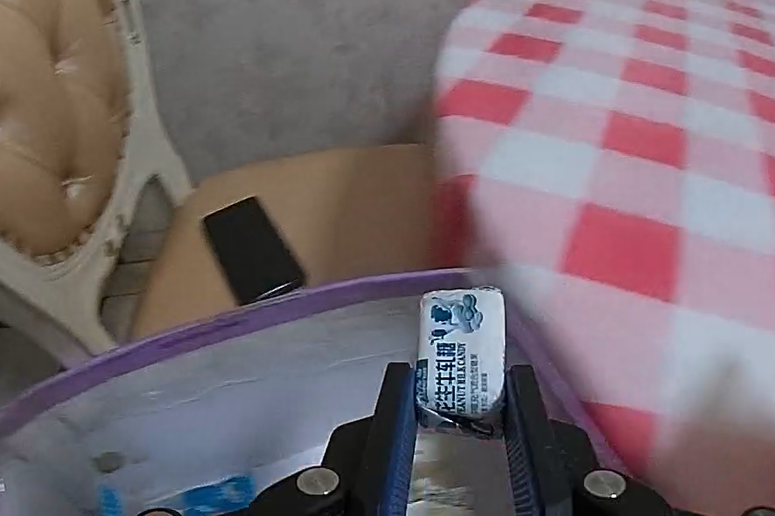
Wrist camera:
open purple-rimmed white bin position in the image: (56, 406)
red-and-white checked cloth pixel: (771, 197)
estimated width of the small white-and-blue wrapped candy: 2.0 centimetres.
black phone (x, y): (252, 249)
